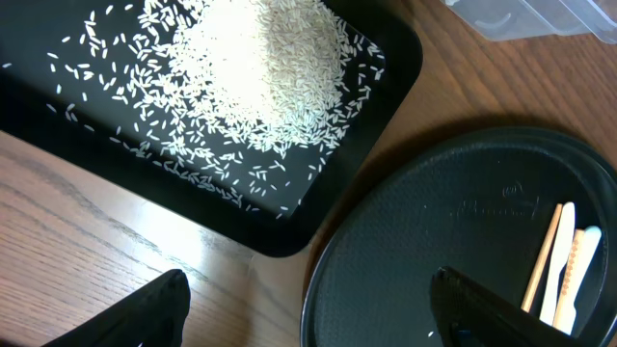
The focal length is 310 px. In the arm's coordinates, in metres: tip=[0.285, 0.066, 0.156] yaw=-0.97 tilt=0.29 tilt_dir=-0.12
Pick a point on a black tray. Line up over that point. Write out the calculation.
Black tray: at (37, 20)
Spot straight below the gripper: (270, 167)
Offset right in the picture ~ -0.149 m
Offset up in the picture ~ 0.103 m
Picture right, in the arm's axes = (cos(yaw), sin(yaw)) = (cos(-0.97), sin(-0.97)) = (0.565, -0.825)
Picture up, in the arm's axes = (-sin(yaw), cos(yaw)) = (0.825, 0.565)
Move = offset right * picture right + offset up * picture up = -0.149 * (0.565, -0.825) + 0.103 * (0.825, 0.565) = (0.001, 0.181) m
Target = tip + move = (0.285, 0.066) + (0.001, 0.181) = (0.286, 0.247) m
Distance to move = sqrt(0.001**2 + 0.181**2) = 0.181 m
Lined up already (within 0.02 m)? 0.181 >= 0.02, so no
